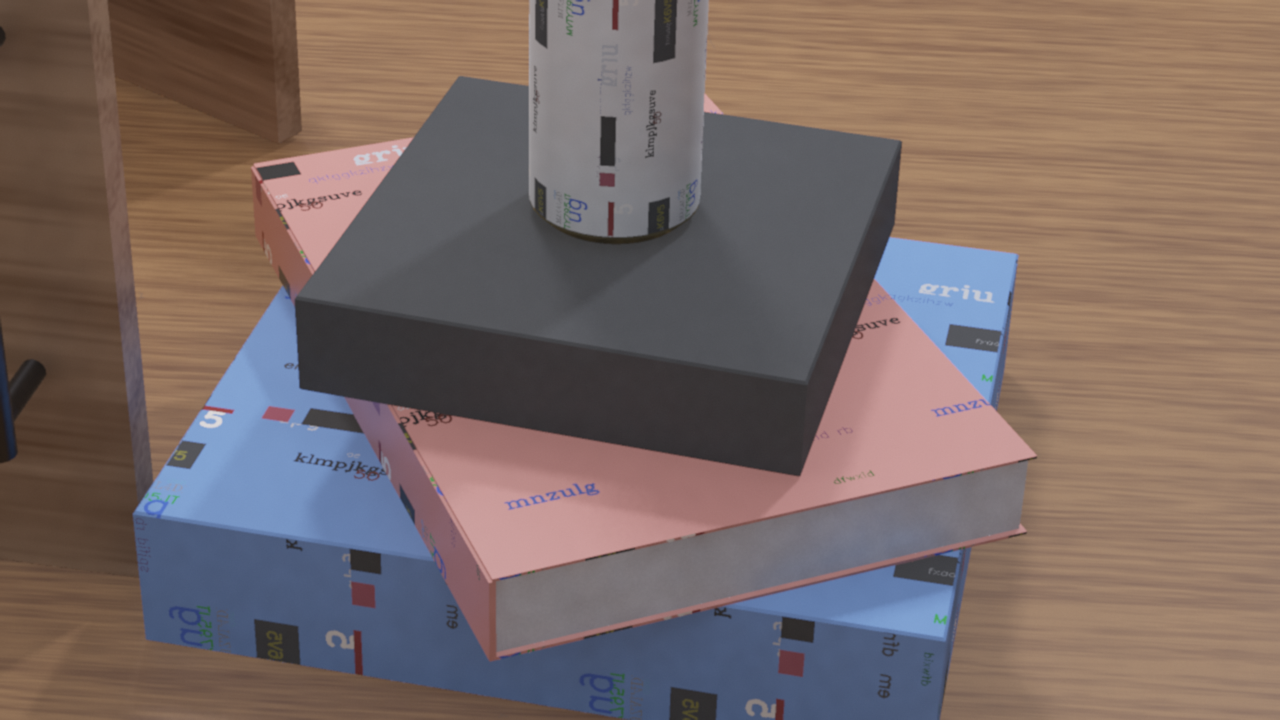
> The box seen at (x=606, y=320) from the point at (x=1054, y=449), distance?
21.6 cm
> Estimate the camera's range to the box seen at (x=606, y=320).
74.3 cm
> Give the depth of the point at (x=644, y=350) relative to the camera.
73.0 cm
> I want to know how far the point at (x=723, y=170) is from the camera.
82.0 cm
